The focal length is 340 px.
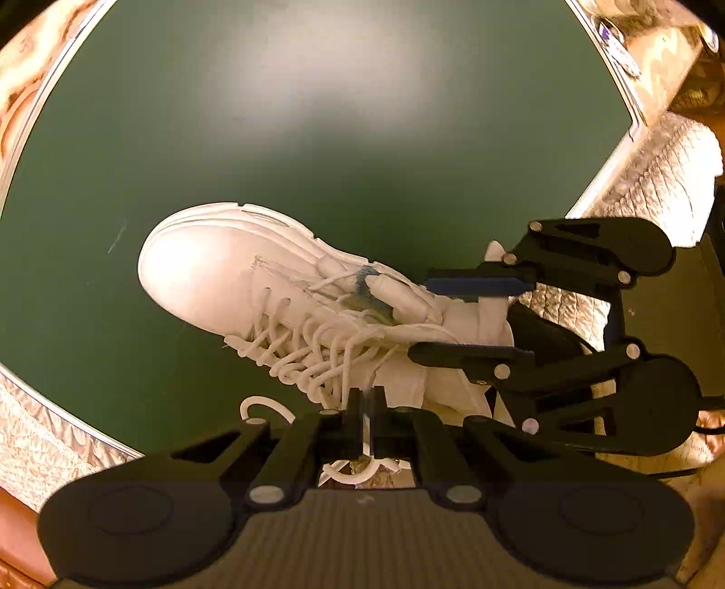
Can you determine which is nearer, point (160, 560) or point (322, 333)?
point (160, 560)

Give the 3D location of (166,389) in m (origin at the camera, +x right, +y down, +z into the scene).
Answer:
(-0.240, 0.092, 0.344)

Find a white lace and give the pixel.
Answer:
(368, 385)

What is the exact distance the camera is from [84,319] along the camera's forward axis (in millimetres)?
275

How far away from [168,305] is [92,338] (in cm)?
17.0

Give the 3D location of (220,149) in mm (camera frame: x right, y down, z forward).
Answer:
(-128, -142, 249)

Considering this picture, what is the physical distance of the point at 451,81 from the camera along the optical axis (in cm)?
26.8

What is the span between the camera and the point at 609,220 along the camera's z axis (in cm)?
14.6

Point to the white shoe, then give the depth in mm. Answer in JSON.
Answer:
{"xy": [236, 267], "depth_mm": 231}

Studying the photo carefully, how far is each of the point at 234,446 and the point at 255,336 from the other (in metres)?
0.164

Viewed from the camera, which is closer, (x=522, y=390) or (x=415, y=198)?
(x=522, y=390)

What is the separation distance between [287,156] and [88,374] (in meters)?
0.350

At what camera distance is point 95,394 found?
1.046 feet

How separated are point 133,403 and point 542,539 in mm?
449

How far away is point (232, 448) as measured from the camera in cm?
7.6

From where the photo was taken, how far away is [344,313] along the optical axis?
8.51 inches

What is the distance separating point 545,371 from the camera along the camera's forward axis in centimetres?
12.5

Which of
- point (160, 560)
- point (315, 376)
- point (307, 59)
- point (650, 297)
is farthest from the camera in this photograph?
point (307, 59)

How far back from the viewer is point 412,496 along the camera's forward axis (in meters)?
0.059
